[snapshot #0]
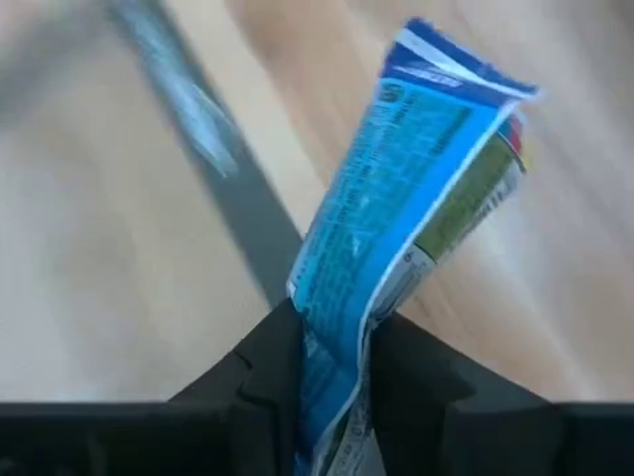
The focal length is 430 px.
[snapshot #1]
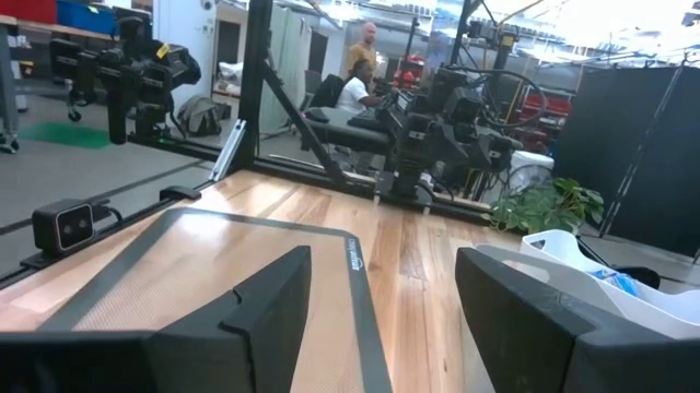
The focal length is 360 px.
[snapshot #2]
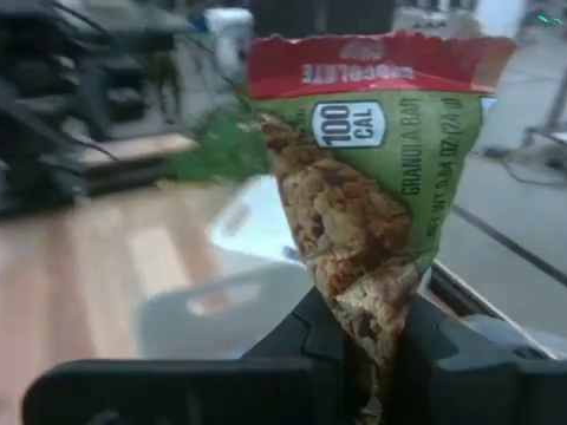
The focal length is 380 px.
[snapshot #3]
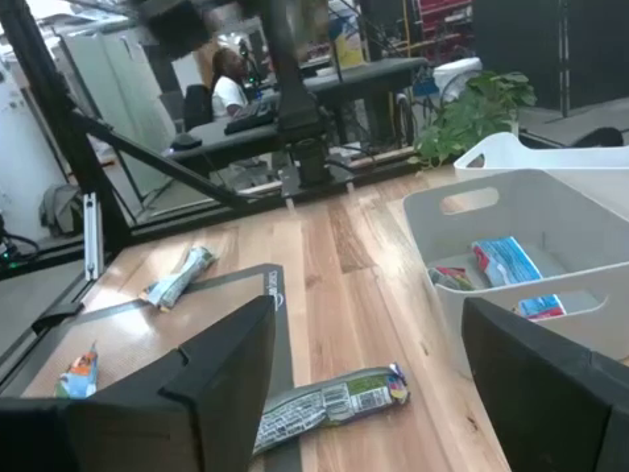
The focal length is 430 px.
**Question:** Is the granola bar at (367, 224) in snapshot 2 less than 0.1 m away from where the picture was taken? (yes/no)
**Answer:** Yes.

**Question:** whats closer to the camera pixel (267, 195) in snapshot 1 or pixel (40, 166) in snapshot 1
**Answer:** Pixel (267, 195) in snapshot 1.

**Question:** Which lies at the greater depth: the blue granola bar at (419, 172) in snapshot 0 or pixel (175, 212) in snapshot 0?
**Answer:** Pixel (175, 212) in snapshot 0.

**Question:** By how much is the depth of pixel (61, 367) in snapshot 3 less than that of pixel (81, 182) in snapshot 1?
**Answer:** 1.883 m.

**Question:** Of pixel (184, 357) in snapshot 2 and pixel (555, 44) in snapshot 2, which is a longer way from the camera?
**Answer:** Pixel (555, 44) in snapshot 2.

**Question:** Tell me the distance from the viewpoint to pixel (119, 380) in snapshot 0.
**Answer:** 0.175 m.

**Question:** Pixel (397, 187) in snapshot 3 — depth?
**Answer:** 0.703 m.

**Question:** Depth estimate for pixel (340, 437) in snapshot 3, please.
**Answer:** 0.283 m.

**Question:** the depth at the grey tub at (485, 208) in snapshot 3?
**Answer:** 0.435 m.

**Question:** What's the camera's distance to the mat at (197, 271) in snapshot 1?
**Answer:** 0.404 m.

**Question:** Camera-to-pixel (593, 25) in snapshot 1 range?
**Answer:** 3.100 m.

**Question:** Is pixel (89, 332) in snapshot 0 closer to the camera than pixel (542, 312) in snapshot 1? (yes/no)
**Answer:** No.

